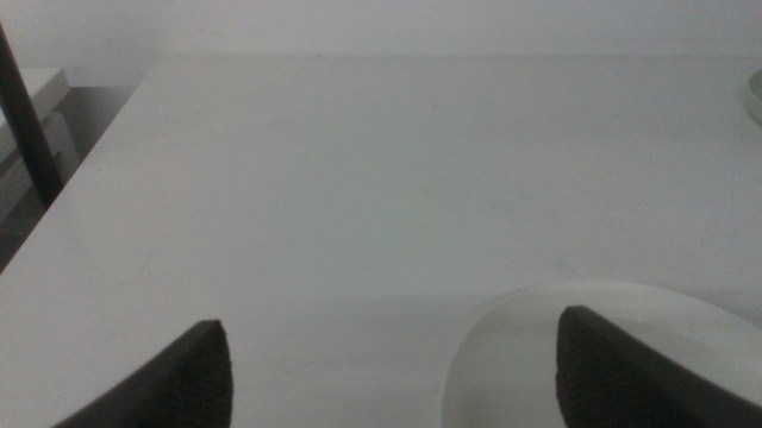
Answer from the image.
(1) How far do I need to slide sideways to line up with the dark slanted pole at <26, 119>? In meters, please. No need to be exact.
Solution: 0.25 meters to the left.
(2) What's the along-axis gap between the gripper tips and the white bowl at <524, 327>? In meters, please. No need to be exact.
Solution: 0.15 meters.
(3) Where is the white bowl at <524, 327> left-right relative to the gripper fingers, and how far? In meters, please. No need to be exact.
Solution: 0.07 meters to the right.
